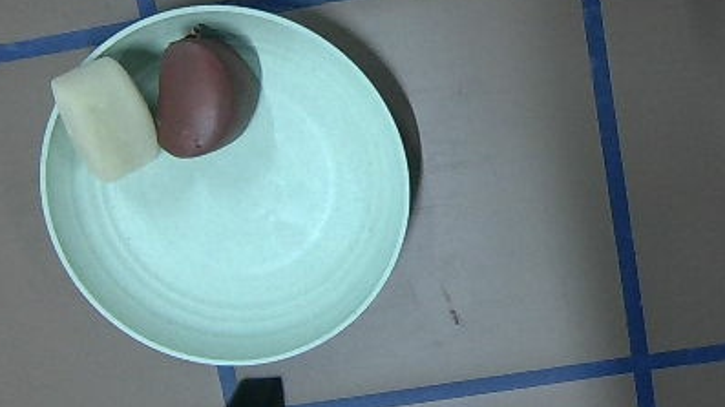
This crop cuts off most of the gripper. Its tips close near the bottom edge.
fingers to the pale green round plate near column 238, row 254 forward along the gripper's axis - 32.2 centimetres
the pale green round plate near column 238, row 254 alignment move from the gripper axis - 15.0 centimetres to the left and 7.3 centimetres down
